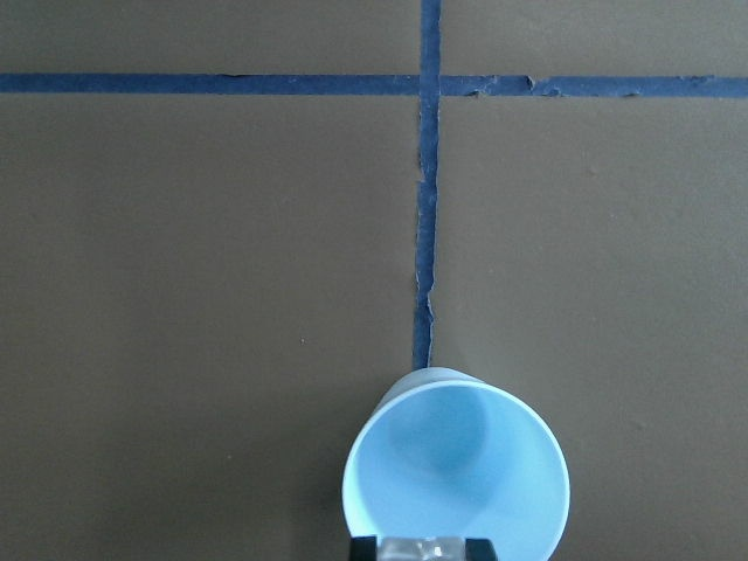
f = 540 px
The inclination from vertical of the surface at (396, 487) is 12°.
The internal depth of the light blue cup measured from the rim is 7.5 centimeters.
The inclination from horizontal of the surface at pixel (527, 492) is 82°.
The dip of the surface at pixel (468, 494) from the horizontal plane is 73°.
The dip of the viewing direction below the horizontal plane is 87°.
